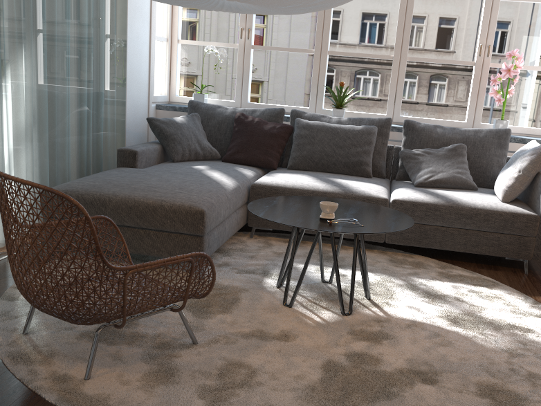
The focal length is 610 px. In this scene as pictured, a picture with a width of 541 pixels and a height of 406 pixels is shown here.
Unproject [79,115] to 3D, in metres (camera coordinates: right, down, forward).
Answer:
(-1.29, -0.58, 4.19)

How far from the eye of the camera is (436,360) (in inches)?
99.8

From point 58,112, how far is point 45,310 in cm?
204

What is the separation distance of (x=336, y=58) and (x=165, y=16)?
40543mm

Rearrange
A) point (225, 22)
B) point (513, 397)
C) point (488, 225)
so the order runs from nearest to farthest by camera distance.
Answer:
point (513, 397)
point (488, 225)
point (225, 22)

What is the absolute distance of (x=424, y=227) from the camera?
159 inches

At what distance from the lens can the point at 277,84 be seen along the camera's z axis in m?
61.6

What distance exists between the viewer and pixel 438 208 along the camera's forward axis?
13.1 feet

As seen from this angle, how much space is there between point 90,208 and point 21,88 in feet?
2.62

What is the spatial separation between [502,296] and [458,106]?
55.4 metres

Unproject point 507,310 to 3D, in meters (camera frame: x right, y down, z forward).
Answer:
(1.26, 0.57, 3.21)

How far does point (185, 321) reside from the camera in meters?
2.47

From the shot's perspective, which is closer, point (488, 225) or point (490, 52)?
point (488, 225)

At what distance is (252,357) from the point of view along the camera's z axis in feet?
8.00

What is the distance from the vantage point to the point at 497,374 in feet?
8.05

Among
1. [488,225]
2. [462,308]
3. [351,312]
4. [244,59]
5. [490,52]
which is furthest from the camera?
[244,59]

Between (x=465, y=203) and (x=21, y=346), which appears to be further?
(x=465, y=203)

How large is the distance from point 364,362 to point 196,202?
1.37m

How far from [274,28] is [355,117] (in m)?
58.4

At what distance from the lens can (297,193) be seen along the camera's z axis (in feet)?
13.7

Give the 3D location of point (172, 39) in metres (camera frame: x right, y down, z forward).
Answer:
(-0.89, -1.49, 5.70)

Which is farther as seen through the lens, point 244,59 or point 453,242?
point 244,59

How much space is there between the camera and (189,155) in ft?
15.6
